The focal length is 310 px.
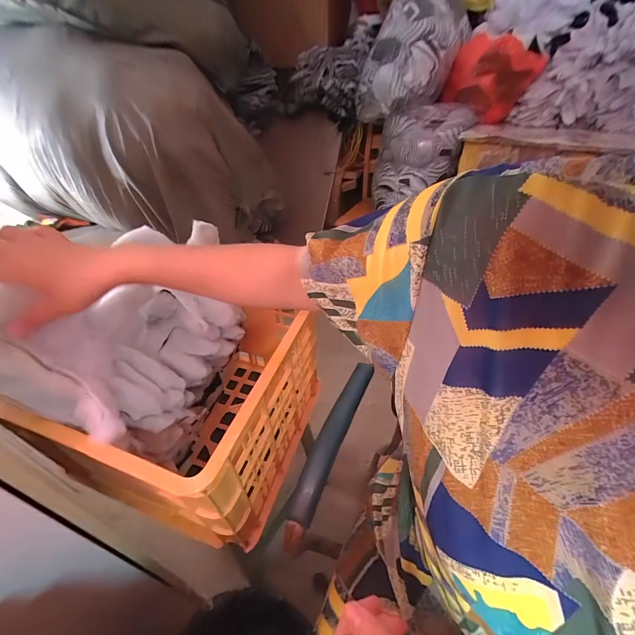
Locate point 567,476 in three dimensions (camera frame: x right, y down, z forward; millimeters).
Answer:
(132, 84, 165)

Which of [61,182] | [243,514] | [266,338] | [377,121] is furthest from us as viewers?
[377,121]

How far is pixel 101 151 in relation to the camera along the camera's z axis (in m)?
0.959

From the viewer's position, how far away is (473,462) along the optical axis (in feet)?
0.684

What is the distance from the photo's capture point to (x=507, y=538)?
7.83 inches

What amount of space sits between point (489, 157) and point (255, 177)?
3.031ft

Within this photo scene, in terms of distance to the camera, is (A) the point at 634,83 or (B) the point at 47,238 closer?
(B) the point at 47,238

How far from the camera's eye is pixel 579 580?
0.575ft

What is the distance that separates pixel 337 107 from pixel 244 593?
1.848 metres

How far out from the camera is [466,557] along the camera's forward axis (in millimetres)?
225

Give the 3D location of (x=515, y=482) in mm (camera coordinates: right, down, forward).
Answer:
(120, 100, 190)

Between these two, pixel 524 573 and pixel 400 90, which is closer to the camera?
pixel 524 573

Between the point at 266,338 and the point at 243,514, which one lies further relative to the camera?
the point at 266,338

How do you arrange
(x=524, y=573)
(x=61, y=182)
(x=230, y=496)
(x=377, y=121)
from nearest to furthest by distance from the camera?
(x=524, y=573) → (x=230, y=496) → (x=61, y=182) → (x=377, y=121)

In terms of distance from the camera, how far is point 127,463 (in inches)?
13.21

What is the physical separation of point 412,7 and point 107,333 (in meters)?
1.413

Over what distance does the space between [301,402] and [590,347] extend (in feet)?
1.825

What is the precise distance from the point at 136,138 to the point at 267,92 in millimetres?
917

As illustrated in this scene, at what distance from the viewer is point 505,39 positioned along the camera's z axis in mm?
1028

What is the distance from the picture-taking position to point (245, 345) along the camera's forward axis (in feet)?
2.371

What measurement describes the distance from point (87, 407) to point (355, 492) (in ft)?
2.957

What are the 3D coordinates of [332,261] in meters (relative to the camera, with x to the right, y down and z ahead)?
(0.014, -0.054, 0.298)

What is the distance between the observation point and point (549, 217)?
0.155 meters
